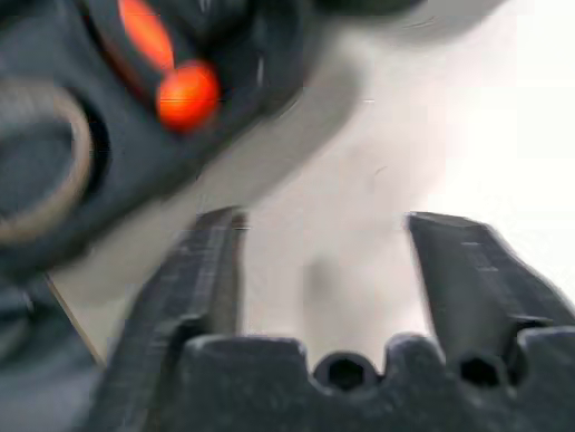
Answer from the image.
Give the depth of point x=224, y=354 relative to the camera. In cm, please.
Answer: 6.1 cm.
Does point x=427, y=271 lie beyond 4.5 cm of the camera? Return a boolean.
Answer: True
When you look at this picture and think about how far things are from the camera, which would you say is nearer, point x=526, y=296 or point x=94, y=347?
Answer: Point x=526, y=296.
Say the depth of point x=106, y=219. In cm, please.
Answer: 13.6 cm.
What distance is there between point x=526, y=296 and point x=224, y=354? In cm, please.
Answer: 4.7 cm.
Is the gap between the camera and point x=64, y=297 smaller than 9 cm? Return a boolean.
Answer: False
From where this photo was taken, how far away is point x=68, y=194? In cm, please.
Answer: 13.2 cm.
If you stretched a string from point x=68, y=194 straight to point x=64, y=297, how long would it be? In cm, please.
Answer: 3.3 cm.
